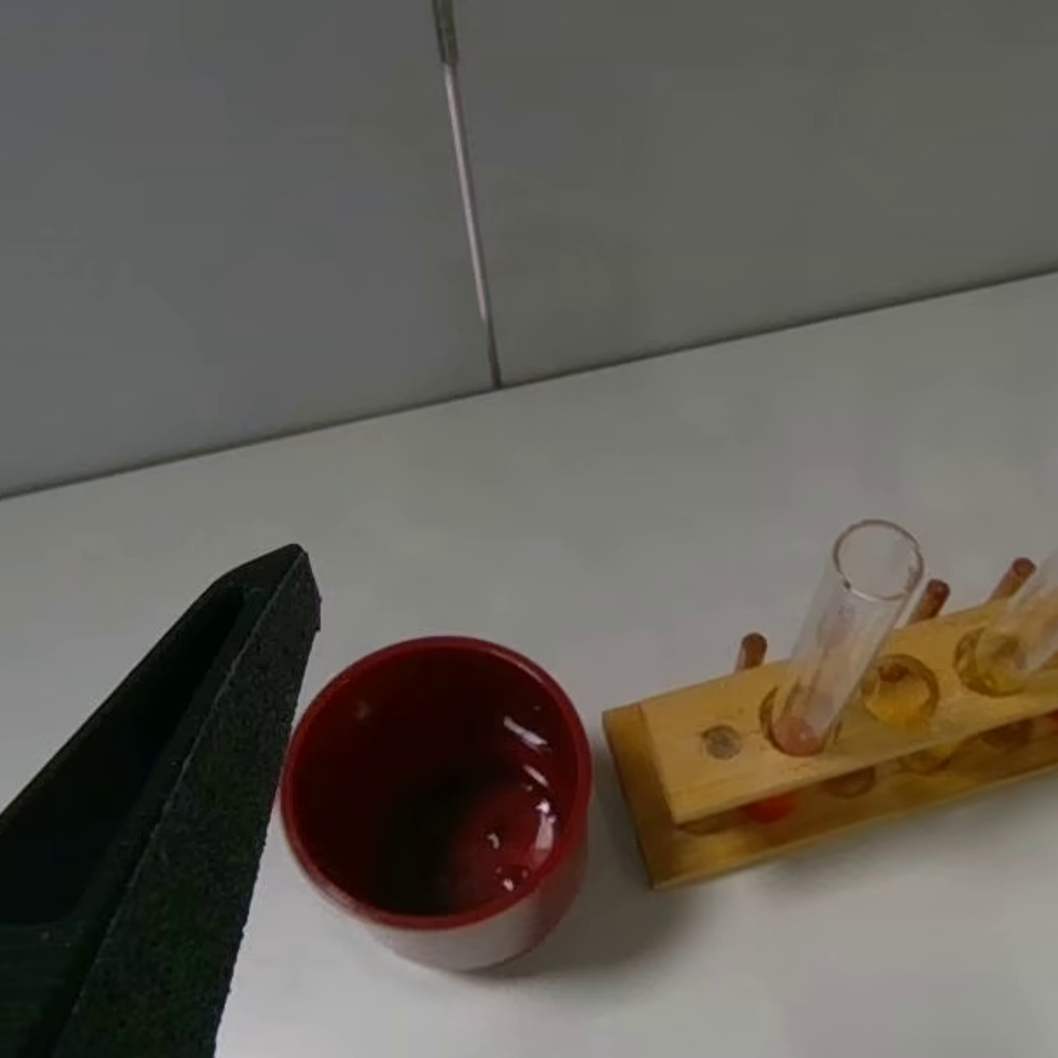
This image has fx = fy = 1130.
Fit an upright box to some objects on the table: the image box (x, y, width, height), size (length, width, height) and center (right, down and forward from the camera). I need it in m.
- red cup: [281, 636, 310, 335]; [0.083, 0.080, 0.085]; [-0.022, 0.090, 0.337] m

